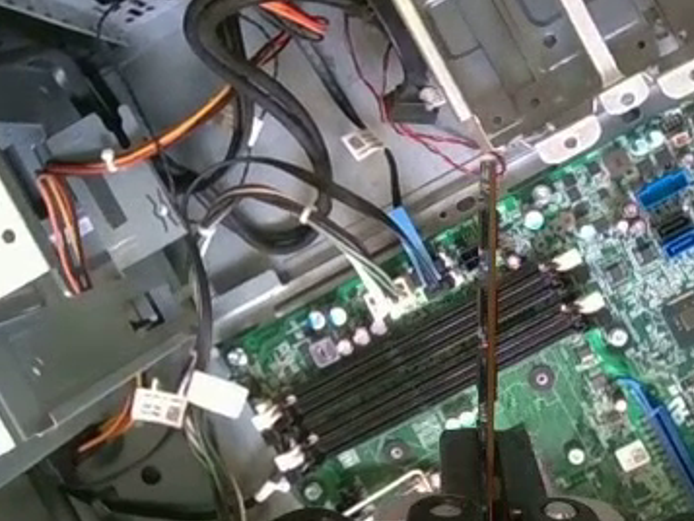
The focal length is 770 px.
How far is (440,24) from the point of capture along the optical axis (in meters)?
0.343

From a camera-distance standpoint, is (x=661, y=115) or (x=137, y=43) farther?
(x=137, y=43)

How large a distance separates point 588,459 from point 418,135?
0.166 meters

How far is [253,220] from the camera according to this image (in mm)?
369

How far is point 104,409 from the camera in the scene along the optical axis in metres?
0.342

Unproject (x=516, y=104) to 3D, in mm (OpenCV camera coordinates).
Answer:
(77, -71, 340)

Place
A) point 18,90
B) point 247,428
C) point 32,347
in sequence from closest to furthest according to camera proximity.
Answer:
point 32,347 < point 18,90 < point 247,428

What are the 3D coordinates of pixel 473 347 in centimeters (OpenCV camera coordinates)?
(5.6, 3.8, 33.9)

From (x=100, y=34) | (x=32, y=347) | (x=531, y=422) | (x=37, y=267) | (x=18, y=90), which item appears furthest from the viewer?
(x=531, y=422)

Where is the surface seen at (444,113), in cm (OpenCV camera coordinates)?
(4.3, -6.5, 33.5)

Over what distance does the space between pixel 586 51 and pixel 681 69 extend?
2.5 centimetres

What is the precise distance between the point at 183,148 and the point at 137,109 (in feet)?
0.148

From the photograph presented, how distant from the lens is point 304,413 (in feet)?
1.171

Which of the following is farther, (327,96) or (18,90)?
(327,96)

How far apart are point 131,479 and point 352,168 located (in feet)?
0.615

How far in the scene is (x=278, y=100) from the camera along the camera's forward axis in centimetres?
29.8

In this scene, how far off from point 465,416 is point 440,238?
8.1 centimetres

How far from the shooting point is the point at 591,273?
1.090ft

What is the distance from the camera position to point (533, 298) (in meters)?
0.332

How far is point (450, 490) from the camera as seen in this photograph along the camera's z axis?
0.440ft

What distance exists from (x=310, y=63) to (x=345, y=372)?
0.140 meters

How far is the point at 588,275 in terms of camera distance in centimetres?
32.5

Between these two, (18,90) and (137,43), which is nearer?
(18,90)
